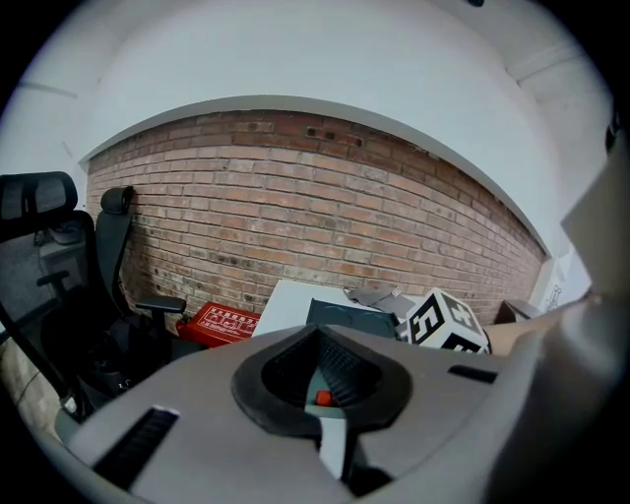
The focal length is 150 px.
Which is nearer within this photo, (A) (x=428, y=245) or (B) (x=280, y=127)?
(B) (x=280, y=127)

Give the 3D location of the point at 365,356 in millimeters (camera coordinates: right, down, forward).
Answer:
(25, 52, 62)

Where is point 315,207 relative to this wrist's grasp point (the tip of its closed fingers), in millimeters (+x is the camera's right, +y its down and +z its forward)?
(-6, -231, 462)

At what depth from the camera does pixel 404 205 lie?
57.0 centimetres

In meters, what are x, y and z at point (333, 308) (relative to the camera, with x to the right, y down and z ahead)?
(0.049, 0.151, 0.380)

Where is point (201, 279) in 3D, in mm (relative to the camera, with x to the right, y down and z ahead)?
(-583, 138, 649)

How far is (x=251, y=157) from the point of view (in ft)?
1.70

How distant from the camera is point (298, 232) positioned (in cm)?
59.6

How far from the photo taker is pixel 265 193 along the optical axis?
555 mm

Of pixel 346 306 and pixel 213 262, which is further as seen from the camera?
pixel 213 262

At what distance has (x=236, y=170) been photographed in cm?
52.8

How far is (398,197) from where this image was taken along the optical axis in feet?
1.84

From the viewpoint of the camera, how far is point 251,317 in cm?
66.1

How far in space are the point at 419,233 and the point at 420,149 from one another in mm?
389

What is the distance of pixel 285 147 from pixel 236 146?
8.43 inches

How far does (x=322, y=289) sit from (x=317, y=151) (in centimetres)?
57.0

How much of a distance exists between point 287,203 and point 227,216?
0.882 ft

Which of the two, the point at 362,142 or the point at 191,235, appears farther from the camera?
the point at 191,235

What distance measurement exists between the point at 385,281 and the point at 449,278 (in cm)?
42.5

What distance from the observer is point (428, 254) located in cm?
62.7

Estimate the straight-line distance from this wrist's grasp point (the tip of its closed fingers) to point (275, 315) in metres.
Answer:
0.36

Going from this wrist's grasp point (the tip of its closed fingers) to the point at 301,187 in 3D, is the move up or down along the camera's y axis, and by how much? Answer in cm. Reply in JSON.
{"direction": "up", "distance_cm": 30.7}

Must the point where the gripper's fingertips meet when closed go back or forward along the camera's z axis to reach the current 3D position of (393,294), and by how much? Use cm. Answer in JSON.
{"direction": "forward", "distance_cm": 40.5}

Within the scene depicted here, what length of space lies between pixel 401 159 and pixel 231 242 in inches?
32.08

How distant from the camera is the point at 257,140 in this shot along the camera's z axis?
498 millimetres
